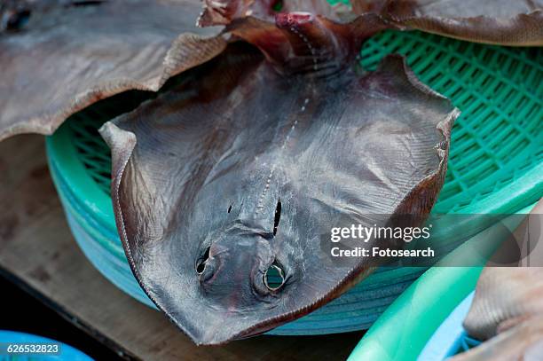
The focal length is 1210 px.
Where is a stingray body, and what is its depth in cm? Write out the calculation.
Position in the image: (269, 173)
Opposite edges: (136, 274), (407, 69)
Size in the image = √((407 - 136)² + (274 - 69)²) = 340 px
Real size ≈ 24.8 cm
Distance from the camera = focal length × real size / size in the image = 1210 × 24.8 / 340 = 88.3 cm
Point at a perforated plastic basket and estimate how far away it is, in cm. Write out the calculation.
Position in the image: (469, 176)
Opposite edges: (72, 223), (540, 123)
Size in the image = √((540 - 72)² + (223 - 123)²) = 479 px
Real size ≈ 41.3 cm
Distance from the camera = focal length × real size / size in the image = 1210 × 41.3 / 479 = 104.3 cm
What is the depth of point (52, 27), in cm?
109.5
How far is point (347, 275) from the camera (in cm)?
79.5
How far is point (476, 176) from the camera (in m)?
1.016
